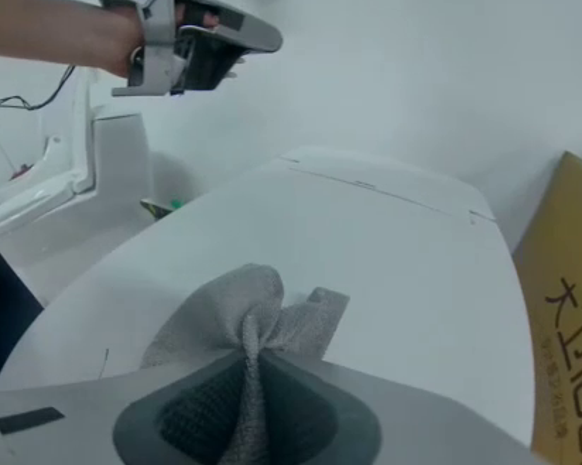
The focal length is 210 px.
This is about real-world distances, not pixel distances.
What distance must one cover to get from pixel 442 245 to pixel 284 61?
0.62m

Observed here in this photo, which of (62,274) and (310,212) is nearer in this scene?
(310,212)

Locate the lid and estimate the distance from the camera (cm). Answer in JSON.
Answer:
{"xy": [390, 248], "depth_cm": 21.4}

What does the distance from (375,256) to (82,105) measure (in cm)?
86.5

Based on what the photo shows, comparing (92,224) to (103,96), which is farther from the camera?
(103,96)

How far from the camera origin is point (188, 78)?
20.2 cm

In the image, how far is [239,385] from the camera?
3.31 inches

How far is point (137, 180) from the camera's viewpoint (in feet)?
2.14

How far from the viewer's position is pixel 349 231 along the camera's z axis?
23.3 cm

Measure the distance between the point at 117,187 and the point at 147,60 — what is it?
0.65 metres

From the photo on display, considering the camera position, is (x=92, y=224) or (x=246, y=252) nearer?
(x=246, y=252)

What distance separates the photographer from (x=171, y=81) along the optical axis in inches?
6.58

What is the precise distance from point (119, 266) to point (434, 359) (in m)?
0.26

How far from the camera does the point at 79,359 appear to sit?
83 mm

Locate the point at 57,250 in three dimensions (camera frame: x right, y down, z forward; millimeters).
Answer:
(-813, 55, 482)

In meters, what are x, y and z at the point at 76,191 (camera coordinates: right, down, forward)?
(-0.704, -0.152, 0.497)

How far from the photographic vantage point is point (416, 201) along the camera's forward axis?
30.5 cm

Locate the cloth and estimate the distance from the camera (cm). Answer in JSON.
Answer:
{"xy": [253, 318], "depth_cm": 11.0}

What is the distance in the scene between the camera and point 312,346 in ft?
0.39
